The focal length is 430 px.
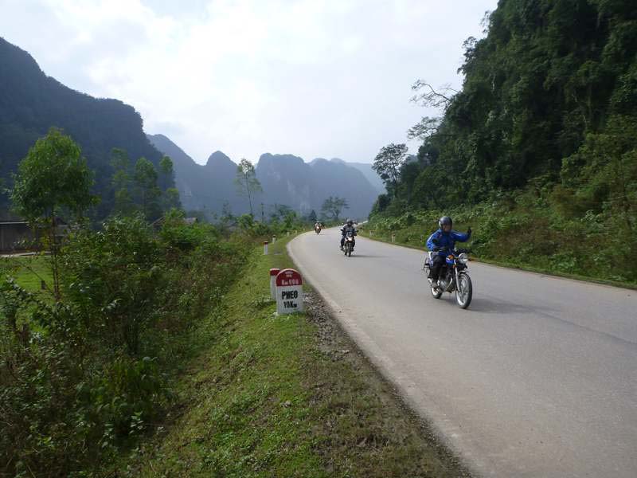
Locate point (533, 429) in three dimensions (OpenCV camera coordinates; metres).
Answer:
(1.72, 1.53, 3.48)

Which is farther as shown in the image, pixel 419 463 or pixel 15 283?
pixel 15 283

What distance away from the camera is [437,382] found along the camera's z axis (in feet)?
14.9

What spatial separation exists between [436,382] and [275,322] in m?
3.41

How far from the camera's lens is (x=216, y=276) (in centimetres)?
1497

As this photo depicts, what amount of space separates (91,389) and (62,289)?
10.0 feet

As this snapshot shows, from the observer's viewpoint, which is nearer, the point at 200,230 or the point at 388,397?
the point at 388,397

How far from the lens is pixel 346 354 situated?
552cm

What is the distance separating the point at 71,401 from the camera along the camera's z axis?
18.5ft

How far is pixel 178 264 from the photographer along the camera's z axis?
14.2 m

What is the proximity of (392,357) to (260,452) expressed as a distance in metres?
2.39

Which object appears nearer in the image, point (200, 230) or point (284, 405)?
point (284, 405)

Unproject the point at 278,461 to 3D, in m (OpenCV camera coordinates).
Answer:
(-0.31, 1.70, 3.30)

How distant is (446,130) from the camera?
4878cm

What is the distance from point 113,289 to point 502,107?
33.4m

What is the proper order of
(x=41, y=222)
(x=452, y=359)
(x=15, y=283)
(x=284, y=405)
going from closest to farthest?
(x=284, y=405)
(x=452, y=359)
(x=15, y=283)
(x=41, y=222)

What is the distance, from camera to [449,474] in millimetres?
2961

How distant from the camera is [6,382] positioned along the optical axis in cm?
579

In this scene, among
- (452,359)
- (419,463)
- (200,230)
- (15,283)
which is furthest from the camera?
(200,230)

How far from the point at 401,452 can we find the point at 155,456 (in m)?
2.67

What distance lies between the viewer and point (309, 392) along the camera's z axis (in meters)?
4.39

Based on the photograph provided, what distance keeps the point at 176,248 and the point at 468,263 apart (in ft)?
33.3

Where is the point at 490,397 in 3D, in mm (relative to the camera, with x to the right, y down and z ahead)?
(1622, 1502, 4094)
